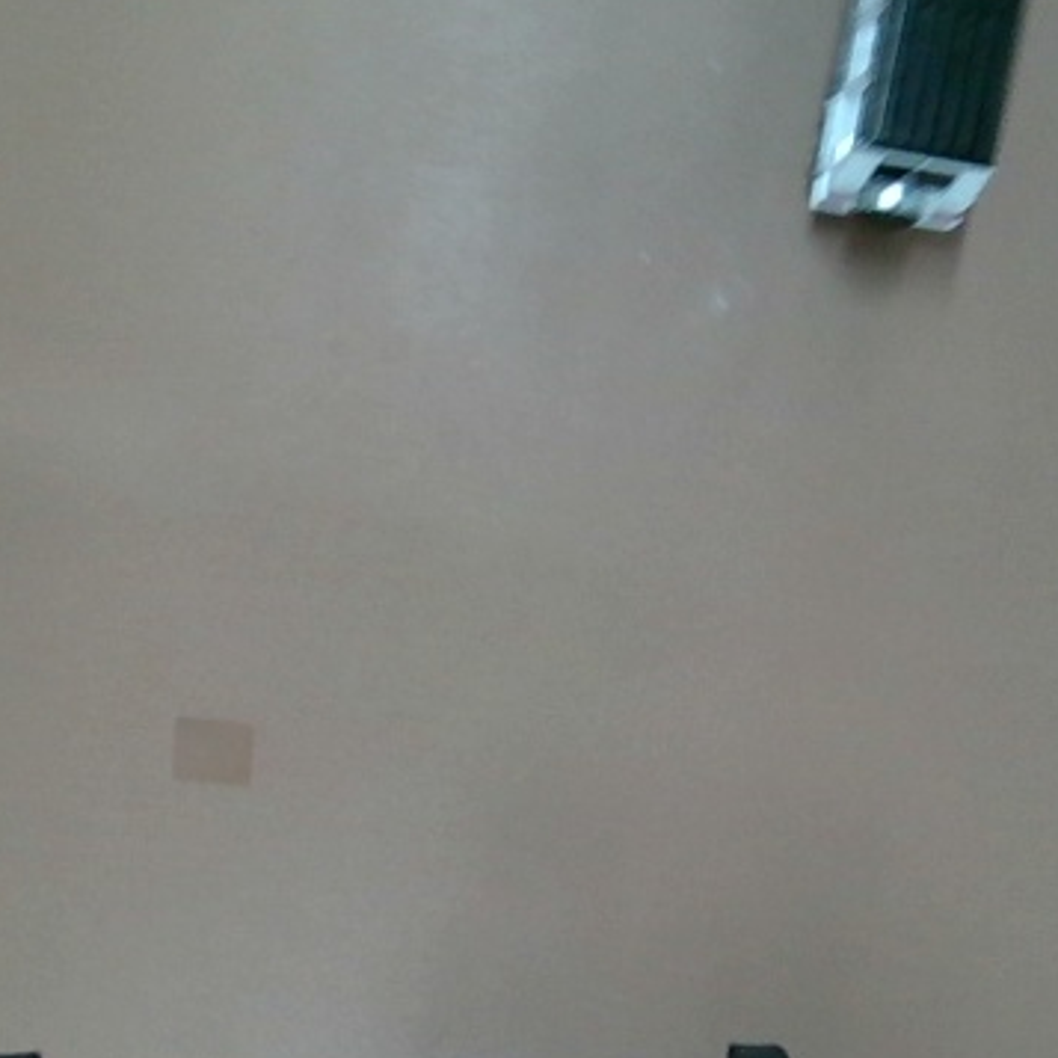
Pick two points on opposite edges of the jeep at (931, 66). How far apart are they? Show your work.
Physical size ≈ 5.6 cm
Endpoints: (841, 48), (1009, 82)
Apparent size = √((1009 − 841)² + (82 − 48)²) = 171 px
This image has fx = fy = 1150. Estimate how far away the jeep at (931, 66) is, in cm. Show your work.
Distance from the camera = focal length × physical size ÷ apparent size = 1150 × 5.6 ÷ 171 = 37.7 cm
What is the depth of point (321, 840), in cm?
42.2
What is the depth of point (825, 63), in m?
0.40
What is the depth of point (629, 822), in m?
0.42
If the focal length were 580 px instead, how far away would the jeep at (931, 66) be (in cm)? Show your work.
Distance from the camera = focal length × physical size ÷ apparent size = 580 × 5.6 ÷ 171 = 19.0 cm
